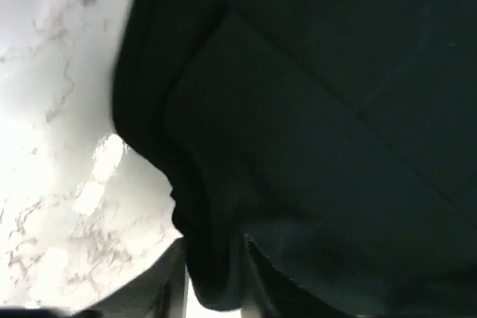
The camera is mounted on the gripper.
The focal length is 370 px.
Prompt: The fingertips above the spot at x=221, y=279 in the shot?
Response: yes

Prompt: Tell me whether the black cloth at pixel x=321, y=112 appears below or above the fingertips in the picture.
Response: above

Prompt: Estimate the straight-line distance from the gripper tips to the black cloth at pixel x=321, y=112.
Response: approximately 0.114 meters

